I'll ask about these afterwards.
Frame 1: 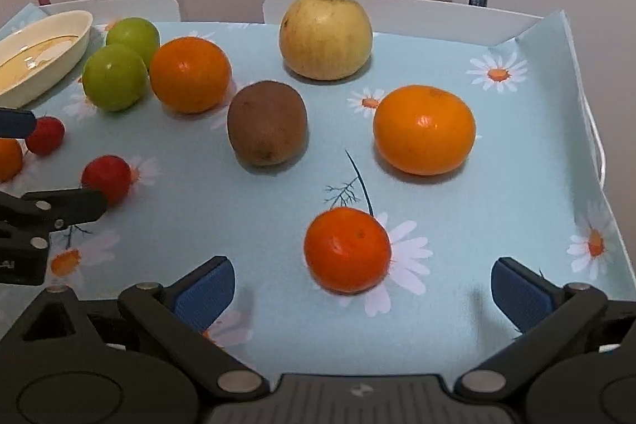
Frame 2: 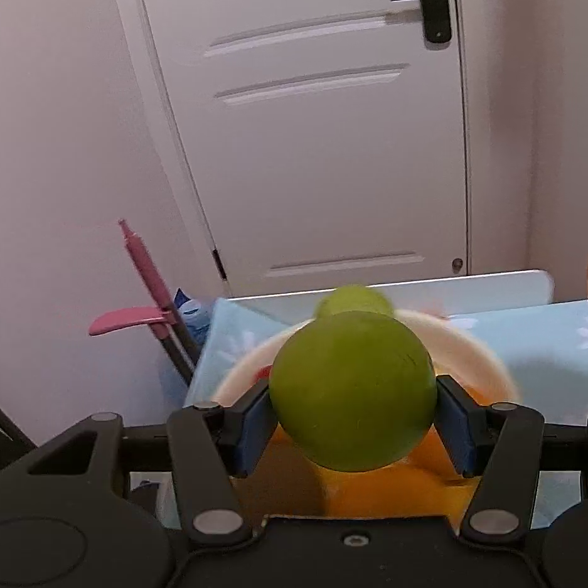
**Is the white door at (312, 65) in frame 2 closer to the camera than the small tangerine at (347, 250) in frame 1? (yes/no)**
No

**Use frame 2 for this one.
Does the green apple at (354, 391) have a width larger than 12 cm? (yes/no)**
No

